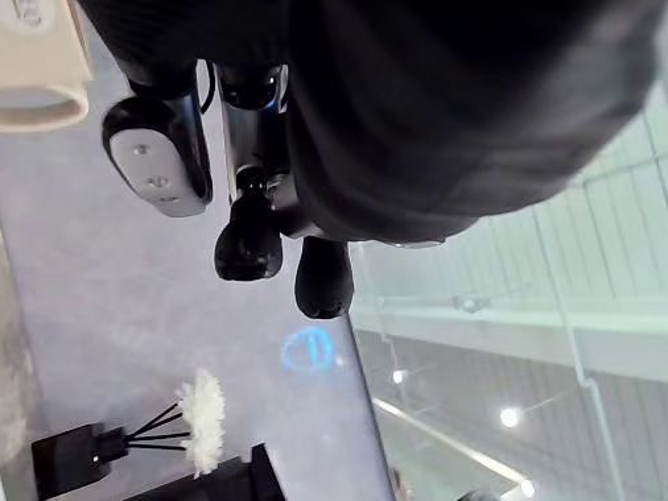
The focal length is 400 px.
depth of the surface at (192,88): 90 mm.
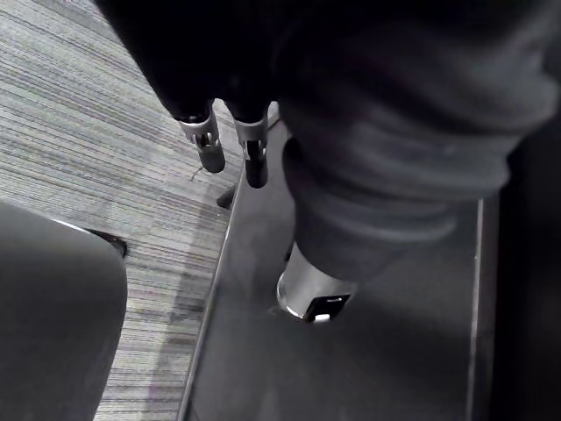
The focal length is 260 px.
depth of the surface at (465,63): 44 mm.
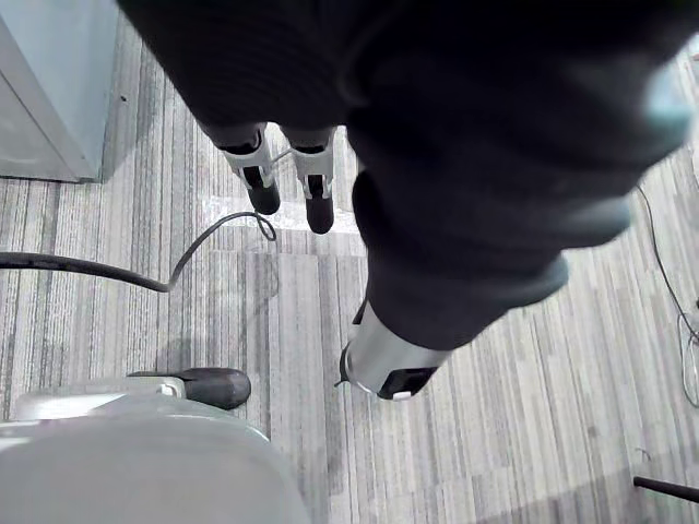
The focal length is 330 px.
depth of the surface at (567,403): 909 mm.
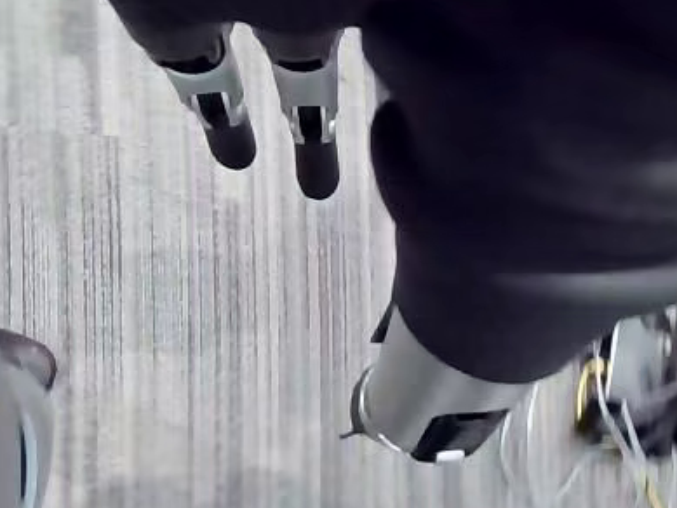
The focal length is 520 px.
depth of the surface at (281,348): 646 mm.
